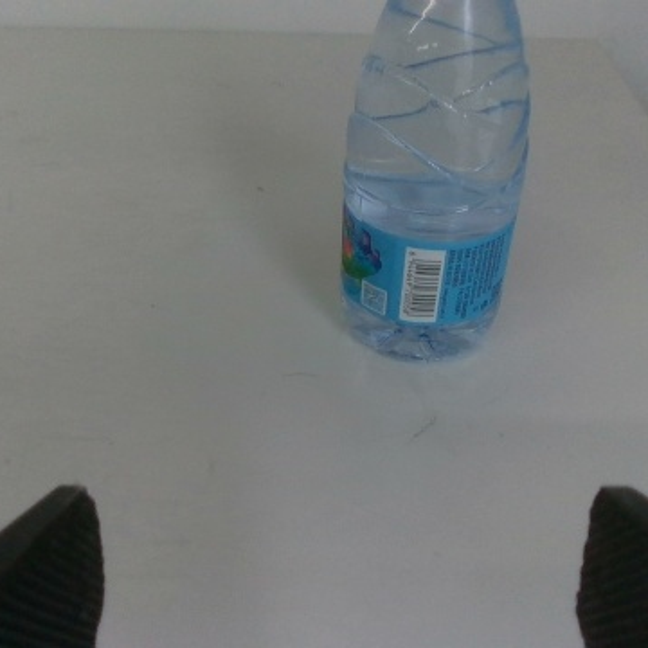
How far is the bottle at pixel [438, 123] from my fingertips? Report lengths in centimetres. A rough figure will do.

17

